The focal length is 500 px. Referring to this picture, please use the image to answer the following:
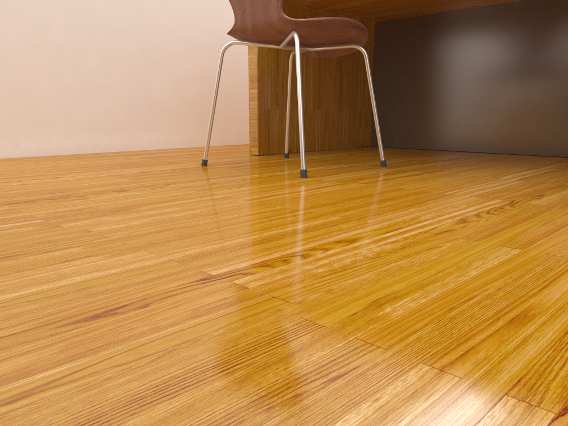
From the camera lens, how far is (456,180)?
1.20 metres

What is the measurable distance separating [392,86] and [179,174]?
1.30 m

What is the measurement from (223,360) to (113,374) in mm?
69

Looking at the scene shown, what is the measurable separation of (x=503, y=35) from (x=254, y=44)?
1042 millimetres

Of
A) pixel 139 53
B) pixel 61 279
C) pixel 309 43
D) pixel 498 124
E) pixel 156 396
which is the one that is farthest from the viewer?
pixel 139 53

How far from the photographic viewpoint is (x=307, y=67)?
6.52 ft

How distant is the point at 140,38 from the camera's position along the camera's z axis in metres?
2.09

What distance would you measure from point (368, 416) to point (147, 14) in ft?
7.03

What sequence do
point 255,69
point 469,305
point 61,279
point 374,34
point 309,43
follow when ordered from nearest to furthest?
point 469,305, point 61,279, point 309,43, point 255,69, point 374,34

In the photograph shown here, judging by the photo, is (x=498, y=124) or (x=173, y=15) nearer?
(x=498, y=124)

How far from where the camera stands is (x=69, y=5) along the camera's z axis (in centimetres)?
187

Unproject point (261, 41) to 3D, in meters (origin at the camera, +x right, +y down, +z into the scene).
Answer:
(-0.06, -0.49, 1.42)

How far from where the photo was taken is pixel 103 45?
1979 millimetres

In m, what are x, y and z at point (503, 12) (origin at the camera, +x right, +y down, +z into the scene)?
(0.82, -0.75, 1.88)

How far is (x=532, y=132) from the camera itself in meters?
1.87

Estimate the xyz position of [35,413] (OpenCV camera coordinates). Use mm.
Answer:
(-134, 108, 271)

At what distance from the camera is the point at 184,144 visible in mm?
2313

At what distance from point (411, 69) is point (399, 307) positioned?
1944 mm

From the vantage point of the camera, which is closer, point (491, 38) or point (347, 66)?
point (491, 38)

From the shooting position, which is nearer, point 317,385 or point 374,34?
point 317,385

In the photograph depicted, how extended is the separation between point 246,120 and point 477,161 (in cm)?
126

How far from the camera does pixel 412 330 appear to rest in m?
0.37

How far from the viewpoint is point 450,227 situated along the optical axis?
71cm
